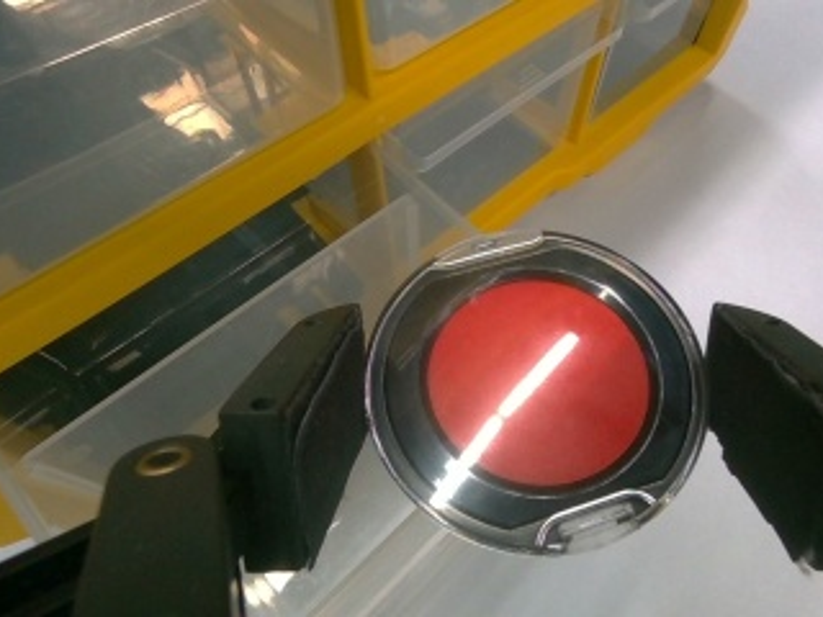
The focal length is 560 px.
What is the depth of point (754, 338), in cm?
8.0
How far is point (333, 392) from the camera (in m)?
0.081
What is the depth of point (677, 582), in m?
0.210
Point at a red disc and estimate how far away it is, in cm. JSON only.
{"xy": [538, 384], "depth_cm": 8.8}
